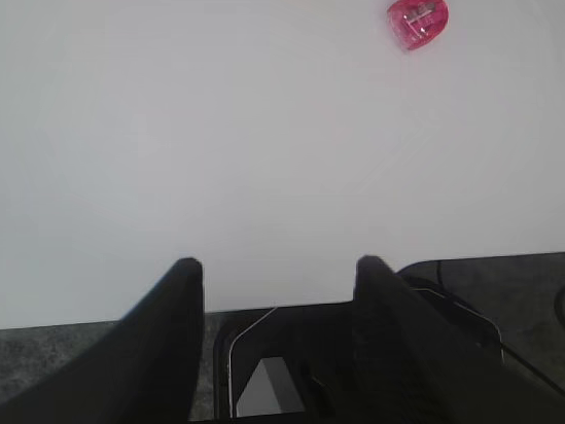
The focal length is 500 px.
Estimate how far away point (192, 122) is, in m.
0.35
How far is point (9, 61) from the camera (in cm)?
34.1
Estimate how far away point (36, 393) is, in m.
0.07
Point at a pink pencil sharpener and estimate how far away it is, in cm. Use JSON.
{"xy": [419, 16], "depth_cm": 36.9}
